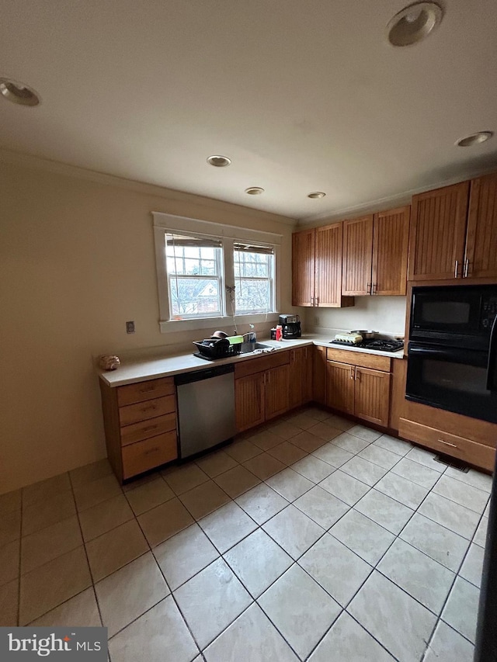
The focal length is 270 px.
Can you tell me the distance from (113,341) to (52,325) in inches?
18.9

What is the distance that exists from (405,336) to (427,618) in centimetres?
192

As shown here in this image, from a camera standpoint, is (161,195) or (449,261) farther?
(161,195)

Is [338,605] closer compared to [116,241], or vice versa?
[338,605]

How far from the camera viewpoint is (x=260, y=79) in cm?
130

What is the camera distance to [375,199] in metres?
3.04

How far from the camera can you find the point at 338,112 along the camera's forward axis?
154cm

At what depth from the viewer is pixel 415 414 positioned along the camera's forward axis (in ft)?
8.32

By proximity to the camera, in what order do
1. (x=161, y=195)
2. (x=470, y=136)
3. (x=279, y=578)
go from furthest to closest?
(x=161, y=195) → (x=470, y=136) → (x=279, y=578)

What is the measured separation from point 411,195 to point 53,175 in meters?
3.17

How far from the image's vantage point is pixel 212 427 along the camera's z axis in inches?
99.9

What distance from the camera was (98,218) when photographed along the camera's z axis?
7.65 ft

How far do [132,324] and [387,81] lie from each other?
2.46m

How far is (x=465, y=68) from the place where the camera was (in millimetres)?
1241

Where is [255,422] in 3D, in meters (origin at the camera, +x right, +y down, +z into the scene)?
(0.08, 0.98, 2.91)

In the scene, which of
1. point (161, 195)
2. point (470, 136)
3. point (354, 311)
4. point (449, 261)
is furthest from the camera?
point (354, 311)

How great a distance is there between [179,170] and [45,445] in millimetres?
2514

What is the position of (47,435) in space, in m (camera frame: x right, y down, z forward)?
(-1.64, 0.86, 2.23)

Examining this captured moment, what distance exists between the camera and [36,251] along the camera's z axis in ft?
6.81

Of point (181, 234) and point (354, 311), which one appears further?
point (354, 311)

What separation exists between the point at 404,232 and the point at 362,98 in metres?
1.60

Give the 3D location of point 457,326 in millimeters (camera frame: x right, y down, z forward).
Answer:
(1693, -38, 2203)

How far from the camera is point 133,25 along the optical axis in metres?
1.03
